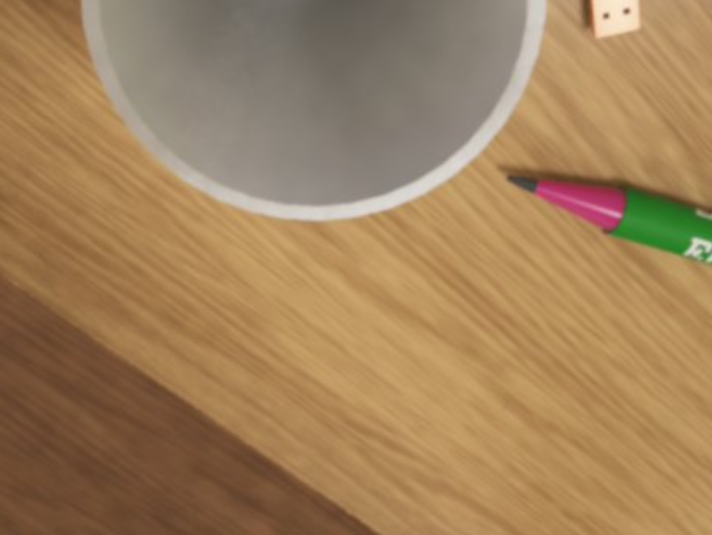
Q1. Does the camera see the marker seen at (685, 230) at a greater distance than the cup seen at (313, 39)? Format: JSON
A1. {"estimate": true}

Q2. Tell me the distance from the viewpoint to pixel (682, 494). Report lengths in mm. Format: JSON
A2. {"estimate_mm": 365}

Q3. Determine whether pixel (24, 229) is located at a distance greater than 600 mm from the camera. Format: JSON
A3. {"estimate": false}

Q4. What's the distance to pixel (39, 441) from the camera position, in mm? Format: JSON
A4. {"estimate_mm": 1389}

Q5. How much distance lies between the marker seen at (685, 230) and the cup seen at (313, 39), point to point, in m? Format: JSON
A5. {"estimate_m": 0.127}

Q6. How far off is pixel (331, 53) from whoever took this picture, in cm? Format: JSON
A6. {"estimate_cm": 22.9}

